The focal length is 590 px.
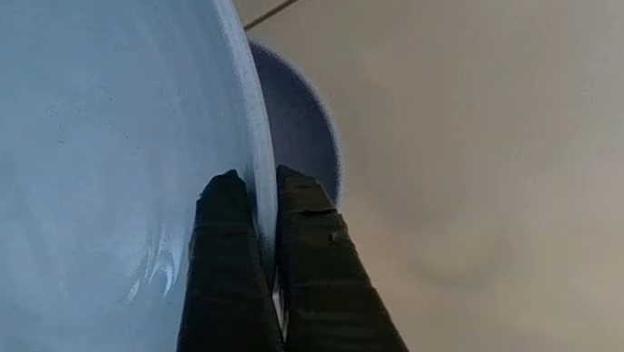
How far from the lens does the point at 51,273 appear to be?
188 mm

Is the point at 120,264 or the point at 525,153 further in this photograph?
the point at 525,153

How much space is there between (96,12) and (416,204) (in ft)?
0.721

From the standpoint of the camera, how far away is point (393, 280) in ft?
1.154

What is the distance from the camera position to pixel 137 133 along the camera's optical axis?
0.165 metres

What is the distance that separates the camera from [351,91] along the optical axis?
1.133 feet

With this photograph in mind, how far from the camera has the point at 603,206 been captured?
11.28 inches

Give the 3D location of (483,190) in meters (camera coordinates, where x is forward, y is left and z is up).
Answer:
(0.315, -0.083, -0.007)

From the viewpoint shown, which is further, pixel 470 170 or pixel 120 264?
pixel 470 170

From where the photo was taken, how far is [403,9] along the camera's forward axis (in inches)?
12.55

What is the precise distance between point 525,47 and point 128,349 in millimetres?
220

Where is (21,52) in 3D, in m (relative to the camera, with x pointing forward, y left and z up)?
(0.176, 0.091, 0.039)

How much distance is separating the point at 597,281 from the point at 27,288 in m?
0.250

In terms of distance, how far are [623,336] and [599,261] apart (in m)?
0.037

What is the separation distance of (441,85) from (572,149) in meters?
0.068

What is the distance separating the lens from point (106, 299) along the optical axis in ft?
0.598

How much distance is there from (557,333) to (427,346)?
0.228ft

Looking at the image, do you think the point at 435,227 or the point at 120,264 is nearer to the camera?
the point at 120,264

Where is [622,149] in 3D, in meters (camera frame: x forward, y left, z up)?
(0.278, -0.130, 0.011)

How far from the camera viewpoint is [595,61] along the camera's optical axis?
27.7 centimetres

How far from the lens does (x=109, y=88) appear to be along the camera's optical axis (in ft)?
0.545
